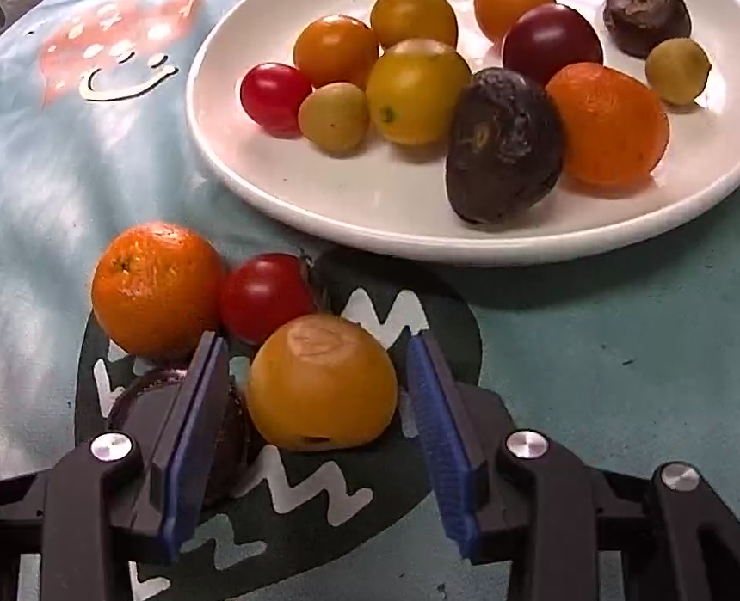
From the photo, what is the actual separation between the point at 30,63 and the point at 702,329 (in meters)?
0.464

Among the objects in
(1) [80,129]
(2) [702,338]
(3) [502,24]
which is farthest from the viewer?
(1) [80,129]

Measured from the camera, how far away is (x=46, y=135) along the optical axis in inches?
10.75

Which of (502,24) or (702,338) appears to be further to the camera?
(502,24)

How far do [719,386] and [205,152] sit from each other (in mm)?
179

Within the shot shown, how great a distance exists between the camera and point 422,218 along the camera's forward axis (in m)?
0.173

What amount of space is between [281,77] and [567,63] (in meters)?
0.111

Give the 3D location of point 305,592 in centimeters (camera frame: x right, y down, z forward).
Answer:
(-1.5, 7.8, 12.5)

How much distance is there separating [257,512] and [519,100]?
13.8cm

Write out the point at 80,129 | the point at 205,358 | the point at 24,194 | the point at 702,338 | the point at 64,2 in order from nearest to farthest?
the point at 205,358
the point at 702,338
the point at 24,194
the point at 80,129
the point at 64,2

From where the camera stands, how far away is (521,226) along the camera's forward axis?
0.160 meters

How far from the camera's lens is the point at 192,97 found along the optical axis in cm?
19.3

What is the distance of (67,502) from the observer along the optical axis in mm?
64

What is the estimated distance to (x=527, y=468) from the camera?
7.8cm

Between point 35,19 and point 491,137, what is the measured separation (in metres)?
0.507

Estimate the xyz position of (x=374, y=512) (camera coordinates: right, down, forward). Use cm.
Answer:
(0.2, 5.7, 13.4)

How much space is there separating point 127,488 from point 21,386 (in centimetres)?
14.5

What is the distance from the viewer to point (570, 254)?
124 millimetres

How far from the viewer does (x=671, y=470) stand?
0.077m

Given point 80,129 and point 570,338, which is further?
point 80,129

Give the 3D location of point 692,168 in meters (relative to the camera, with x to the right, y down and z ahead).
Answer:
(0.112, -0.040, 0.153)

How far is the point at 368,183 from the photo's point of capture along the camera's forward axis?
18.8cm

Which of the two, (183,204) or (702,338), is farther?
(183,204)
